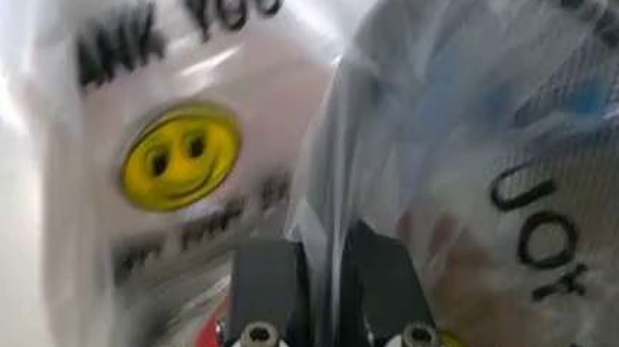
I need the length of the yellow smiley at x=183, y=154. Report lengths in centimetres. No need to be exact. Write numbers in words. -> eleven centimetres
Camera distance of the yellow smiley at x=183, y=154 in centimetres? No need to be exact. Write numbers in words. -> forty-two centimetres
